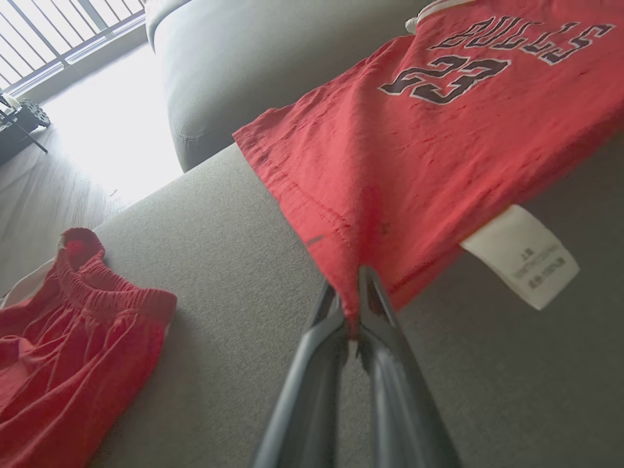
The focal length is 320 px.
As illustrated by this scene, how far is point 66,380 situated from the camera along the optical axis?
0.689ft

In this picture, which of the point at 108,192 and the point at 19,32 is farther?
the point at 19,32

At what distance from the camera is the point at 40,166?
1.820 meters

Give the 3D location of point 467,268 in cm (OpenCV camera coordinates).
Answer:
(8.3, 1.9, 16.2)

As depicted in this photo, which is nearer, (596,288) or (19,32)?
(596,288)

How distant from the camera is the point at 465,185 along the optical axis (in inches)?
5.80

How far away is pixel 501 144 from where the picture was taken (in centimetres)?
16.0

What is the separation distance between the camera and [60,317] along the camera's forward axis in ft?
0.860

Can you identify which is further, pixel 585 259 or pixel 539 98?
pixel 539 98

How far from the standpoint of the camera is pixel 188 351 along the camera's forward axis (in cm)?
20.4

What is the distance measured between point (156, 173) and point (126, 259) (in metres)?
1.083

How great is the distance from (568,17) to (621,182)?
0.585 feet

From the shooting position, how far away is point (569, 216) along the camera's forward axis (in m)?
0.155

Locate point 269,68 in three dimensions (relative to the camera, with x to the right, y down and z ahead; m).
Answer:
(-0.070, -0.273, 0.524)

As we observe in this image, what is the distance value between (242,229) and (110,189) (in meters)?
1.305

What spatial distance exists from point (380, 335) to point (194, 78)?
2.183 feet

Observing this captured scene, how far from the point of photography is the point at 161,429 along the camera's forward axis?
0.181 m
